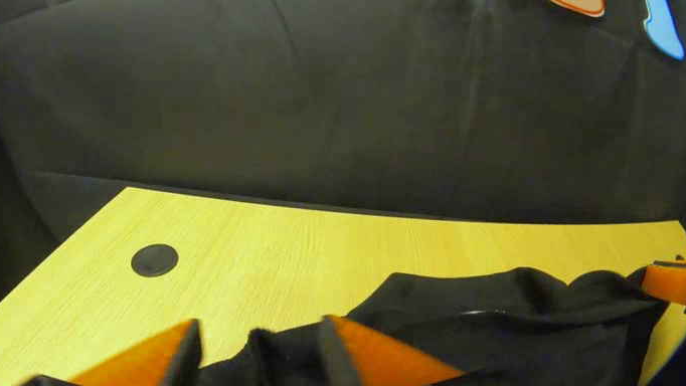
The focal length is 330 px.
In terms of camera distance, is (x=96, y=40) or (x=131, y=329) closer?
(x=131, y=329)

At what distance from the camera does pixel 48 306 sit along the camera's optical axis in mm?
187

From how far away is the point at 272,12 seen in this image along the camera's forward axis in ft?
1.018

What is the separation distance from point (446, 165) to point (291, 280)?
27.3 centimetres

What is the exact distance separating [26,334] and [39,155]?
426mm

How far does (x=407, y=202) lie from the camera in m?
0.462

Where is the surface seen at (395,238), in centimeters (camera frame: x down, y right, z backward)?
(6.3, 6.6, -38.5)

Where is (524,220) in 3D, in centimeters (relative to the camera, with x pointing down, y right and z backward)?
(5.7, 31.8, -48.5)

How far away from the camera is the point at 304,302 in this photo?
279mm

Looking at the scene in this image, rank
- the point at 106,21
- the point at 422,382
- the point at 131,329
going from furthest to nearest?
the point at 106,21, the point at 131,329, the point at 422,382

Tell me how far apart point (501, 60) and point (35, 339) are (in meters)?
0.617

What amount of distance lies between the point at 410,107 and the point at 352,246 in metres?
0.203

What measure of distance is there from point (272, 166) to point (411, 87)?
0.216 metres

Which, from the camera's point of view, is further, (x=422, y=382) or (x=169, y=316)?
(x=169, y=316)

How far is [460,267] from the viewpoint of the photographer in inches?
14.27

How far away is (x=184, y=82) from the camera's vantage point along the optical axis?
0.349 meters

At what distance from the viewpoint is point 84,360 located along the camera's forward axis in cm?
15.6

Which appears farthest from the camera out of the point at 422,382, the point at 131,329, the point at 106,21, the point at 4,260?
the point at 4,260

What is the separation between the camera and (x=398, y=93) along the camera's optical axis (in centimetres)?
37.1

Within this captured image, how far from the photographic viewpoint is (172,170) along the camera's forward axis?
413 mm

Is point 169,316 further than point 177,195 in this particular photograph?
No

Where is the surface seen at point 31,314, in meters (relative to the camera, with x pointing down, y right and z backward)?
(0.145, -0.278, -0.171)

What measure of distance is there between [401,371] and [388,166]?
1.149 feet
